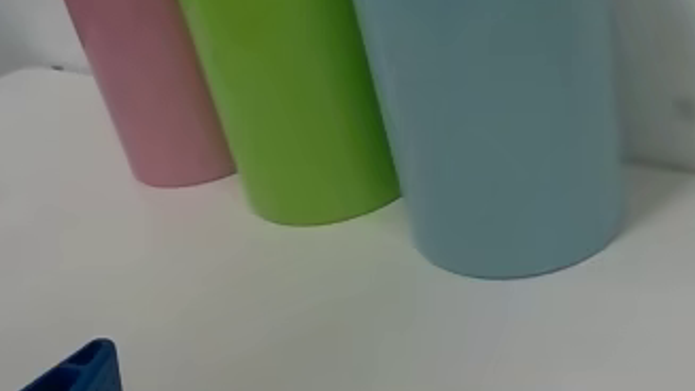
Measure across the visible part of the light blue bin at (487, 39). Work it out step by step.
Physical size ≈ 14.1 cm
Edge pixels: (379, 93), (611, 62)
Apparent size = √((611 − 379)² + (93 − 62)²) = 234 px
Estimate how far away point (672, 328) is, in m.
0.46
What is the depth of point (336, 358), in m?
0.48
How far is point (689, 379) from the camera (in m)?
0.42
